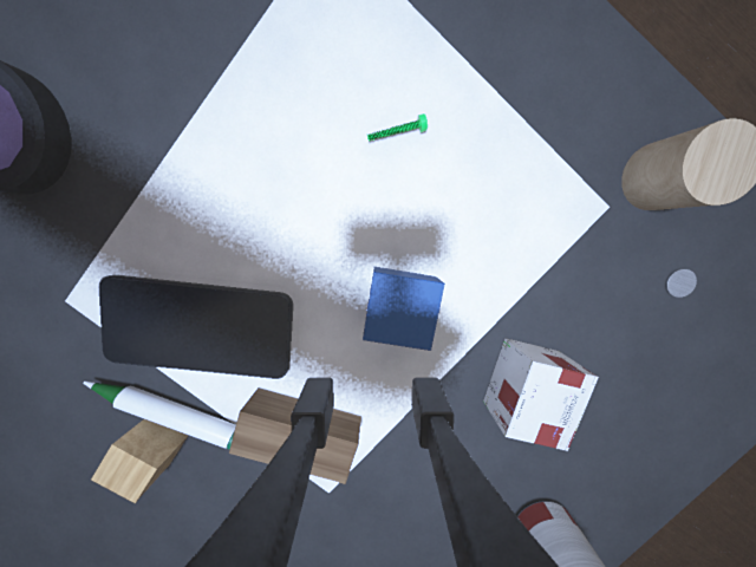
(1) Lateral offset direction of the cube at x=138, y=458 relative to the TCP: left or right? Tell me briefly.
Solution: Going by the photo, left.
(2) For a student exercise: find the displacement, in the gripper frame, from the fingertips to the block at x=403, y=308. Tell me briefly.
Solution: 2.1cm right, 1.0cm up and 8.6cm forward to reach the block at x=403, y=308.
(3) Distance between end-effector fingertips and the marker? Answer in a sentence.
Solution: That's about 21.7cm.
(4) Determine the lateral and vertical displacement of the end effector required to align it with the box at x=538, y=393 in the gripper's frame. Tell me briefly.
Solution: 11.5cm right and 4.7cm down in the gripper frame.
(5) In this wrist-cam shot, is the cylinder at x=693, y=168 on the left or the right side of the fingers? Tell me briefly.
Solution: The cylinder at x=693, y=168? right.
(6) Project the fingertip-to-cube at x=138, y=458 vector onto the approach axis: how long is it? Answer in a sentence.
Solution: I'd say 8.3cm.
